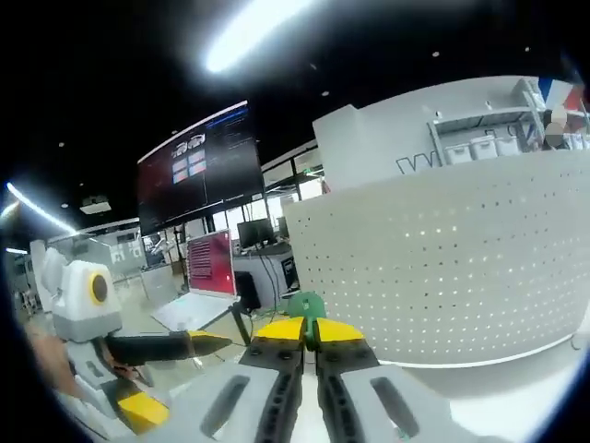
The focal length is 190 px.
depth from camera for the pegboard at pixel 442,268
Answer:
Somewhere near 24.4 centimeters.
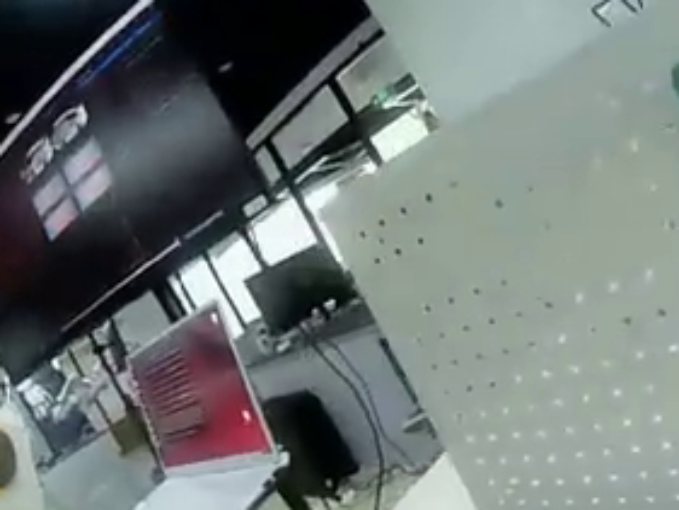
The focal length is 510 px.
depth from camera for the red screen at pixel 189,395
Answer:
Somewhere near 77.5 centimeters.
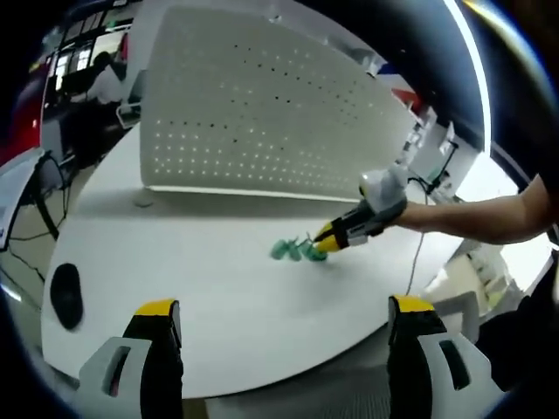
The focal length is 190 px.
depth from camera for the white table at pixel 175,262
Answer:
Somewhere near 24.6 centimeters.
